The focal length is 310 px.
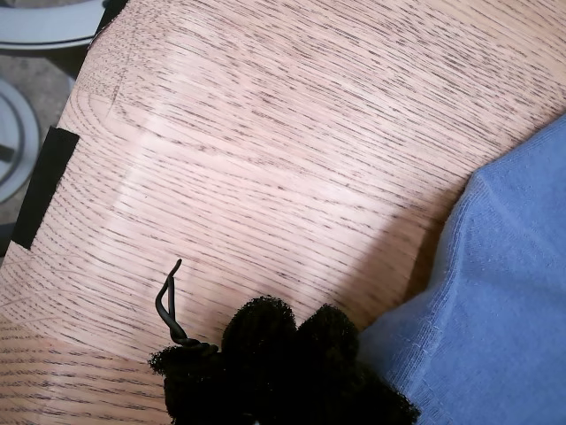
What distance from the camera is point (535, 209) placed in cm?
12.0

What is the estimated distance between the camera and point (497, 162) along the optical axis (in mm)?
123

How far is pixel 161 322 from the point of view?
4.19 inches

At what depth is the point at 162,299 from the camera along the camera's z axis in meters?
0.104

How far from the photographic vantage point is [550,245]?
0.389ft

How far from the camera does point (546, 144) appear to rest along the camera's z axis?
0.399ft

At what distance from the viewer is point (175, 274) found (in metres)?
0.108

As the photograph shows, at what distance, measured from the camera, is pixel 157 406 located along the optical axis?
0.102 meters

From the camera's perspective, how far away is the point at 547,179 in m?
0.121
